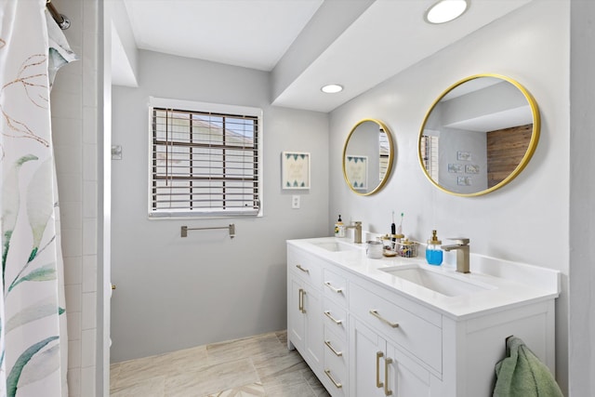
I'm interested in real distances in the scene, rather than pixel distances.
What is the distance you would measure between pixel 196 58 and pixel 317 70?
3.62 ft

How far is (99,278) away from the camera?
1128 millimetres

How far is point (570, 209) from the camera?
277 mm

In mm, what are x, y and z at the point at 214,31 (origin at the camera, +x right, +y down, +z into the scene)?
(-561, -1128, 1980)

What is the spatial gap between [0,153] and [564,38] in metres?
1.83

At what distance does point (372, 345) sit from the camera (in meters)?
1.35

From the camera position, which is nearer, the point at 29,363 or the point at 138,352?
the point at 29,363

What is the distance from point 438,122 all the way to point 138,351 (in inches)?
103

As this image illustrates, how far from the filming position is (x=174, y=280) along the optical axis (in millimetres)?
2322

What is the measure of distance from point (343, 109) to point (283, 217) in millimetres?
1088

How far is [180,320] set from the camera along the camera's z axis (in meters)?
2.34

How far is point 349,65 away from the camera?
5.90ft

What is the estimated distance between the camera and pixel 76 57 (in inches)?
40.3

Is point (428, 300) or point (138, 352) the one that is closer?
point (428, 300)

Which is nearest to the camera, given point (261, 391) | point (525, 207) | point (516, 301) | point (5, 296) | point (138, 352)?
point (5, 296)

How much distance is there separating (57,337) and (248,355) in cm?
168

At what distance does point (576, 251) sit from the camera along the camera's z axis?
0.92 feet

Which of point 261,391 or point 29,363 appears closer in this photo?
point 29,363

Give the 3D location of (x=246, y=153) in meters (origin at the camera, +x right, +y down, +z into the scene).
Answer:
(-0.44, -0.39, 2.55)

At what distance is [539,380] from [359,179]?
159cm

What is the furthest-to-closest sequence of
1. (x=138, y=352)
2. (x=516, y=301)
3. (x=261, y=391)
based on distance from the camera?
(x=138, y=352) → (x=261, y=391) → (x=516, y=301)

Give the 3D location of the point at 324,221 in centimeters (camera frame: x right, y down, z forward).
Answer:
(26, 22, 280)

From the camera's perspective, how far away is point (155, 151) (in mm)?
2268
